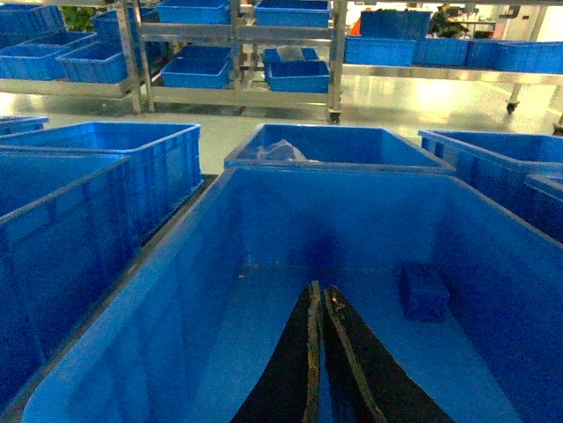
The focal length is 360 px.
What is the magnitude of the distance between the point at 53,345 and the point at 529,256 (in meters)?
0.48

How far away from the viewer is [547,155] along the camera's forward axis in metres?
0.93

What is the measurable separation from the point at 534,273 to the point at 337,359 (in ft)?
1.02

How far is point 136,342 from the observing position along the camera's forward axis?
7.72 inches

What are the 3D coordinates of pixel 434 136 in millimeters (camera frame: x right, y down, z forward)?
(346, -200, 853)

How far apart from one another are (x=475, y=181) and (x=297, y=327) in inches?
26.86

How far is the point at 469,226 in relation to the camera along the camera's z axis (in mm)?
421

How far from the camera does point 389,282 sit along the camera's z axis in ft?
1.69

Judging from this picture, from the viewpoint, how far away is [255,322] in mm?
433

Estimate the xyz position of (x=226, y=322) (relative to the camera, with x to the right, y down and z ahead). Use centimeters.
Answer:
(-7.7, 12.5, 42.9)

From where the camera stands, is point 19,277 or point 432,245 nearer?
point 19,277

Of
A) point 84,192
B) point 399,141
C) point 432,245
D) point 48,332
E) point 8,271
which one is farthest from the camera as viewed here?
point 399,141

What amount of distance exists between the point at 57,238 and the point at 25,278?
0.191 feet

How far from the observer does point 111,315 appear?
0.610ft

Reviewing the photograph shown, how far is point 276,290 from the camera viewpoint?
1.628 feet

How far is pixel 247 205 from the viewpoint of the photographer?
52.5cm

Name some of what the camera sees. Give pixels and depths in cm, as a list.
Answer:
- blue bin (177, 292): 26.1 cm

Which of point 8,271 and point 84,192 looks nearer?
point 8,271
